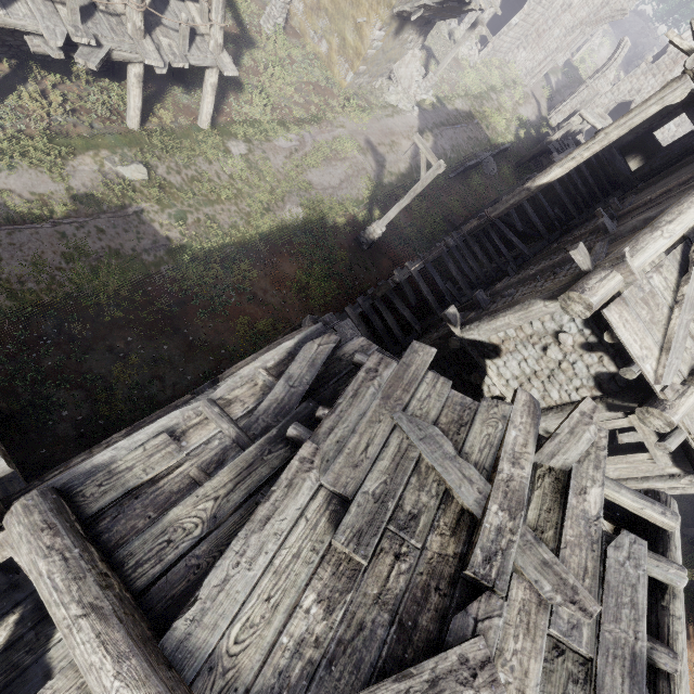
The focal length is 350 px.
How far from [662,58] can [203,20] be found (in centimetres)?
4104

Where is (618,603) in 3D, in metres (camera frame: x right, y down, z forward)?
(2.51, 2.37, 3.21)

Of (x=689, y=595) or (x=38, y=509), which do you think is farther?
(x=689, y=595)

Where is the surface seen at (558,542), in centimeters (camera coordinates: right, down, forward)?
(216, 200, 354)

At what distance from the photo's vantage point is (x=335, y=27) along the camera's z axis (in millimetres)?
17469

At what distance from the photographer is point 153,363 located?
9461mm

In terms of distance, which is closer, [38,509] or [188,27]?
[38,509]

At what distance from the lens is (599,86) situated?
3017 centimetres

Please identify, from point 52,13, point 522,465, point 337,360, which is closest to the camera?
point 522,465

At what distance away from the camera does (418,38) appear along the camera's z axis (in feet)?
65.2

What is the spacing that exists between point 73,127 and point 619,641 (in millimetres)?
16141

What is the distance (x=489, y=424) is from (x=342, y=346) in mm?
2599

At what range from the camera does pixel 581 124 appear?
24.7m

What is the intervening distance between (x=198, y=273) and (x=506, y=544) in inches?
424

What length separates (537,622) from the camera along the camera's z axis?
3066 mm

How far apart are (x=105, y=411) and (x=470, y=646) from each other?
29.3 feet

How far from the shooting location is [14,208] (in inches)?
348

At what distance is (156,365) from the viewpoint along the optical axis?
945cm

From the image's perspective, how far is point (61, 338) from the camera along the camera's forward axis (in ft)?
28.0

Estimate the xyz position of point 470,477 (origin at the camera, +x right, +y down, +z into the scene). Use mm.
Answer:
(1350, 1433, 3807)

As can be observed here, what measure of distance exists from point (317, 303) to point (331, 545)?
10602mm

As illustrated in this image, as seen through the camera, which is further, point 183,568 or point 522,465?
point 522,465

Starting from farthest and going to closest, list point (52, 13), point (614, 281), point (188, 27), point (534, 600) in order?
point (188, 27), point (52, 13), point (614, 281), point (534, 600)
